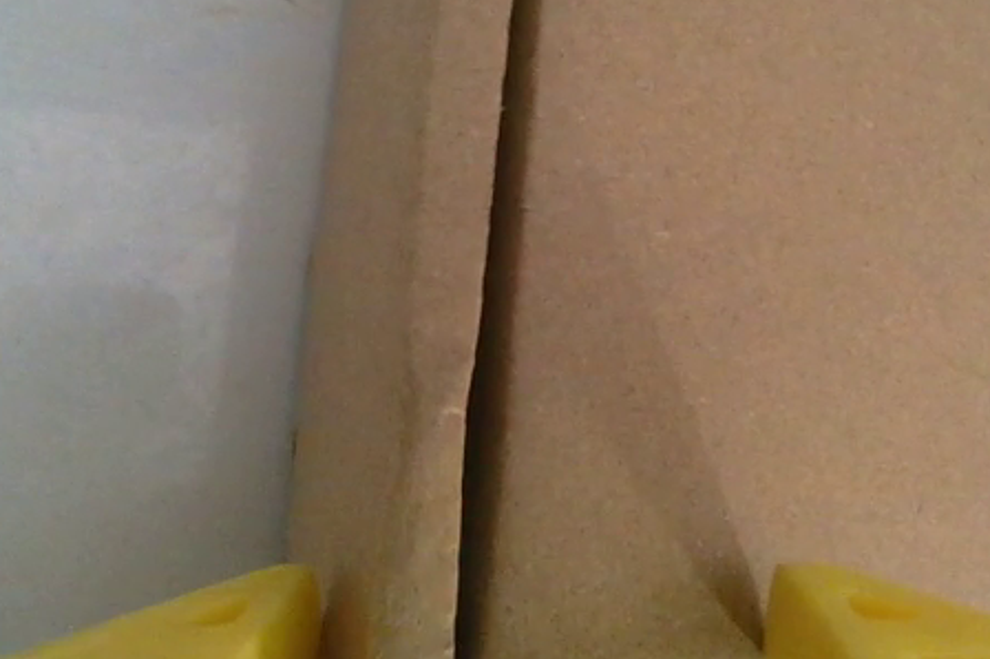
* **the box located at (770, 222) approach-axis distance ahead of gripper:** 2.8cm
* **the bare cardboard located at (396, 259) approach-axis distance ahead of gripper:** 0.8cm
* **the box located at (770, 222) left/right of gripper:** Right
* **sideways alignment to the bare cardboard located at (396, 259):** Left by 1.5cm
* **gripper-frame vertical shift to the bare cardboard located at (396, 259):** Up by 3.8cm
